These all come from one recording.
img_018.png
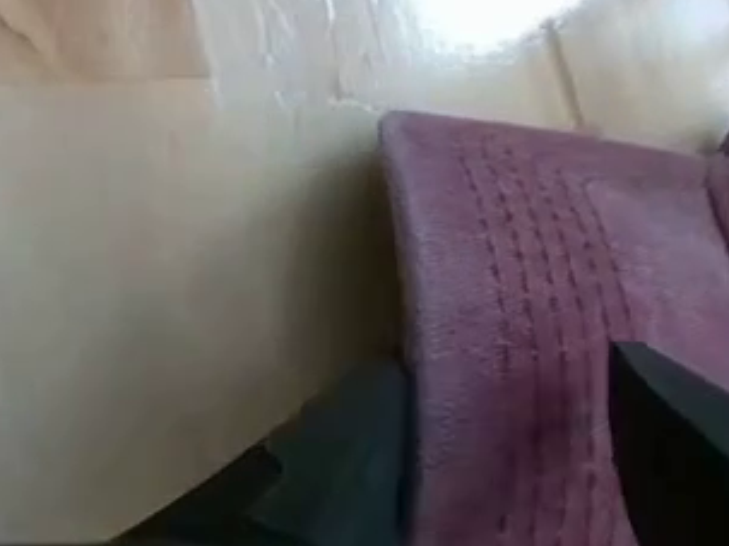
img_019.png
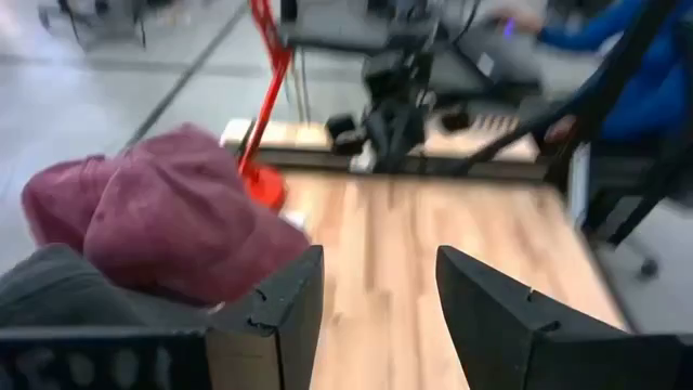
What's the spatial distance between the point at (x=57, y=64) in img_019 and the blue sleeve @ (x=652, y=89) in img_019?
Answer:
385.1 centimetres
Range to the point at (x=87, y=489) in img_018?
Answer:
12.0 centimetres
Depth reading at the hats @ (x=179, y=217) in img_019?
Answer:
31.1 centimetres
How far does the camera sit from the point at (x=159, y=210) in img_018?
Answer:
13.5 centimetres
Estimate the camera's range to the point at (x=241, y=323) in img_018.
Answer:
13.8 centimetres
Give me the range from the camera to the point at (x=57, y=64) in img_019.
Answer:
284.3 centimetres
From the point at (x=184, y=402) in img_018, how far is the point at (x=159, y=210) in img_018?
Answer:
3.2 centimetres
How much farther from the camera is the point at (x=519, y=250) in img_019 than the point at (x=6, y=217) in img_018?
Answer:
51.5 centimetres
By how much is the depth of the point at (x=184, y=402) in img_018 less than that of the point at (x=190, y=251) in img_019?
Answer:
18.7 centimetres
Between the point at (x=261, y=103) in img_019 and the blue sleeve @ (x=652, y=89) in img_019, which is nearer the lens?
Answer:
the blue sleeve @ (x=652, y=89) in img_019
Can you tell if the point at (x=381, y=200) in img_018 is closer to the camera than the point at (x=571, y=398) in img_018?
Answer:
no
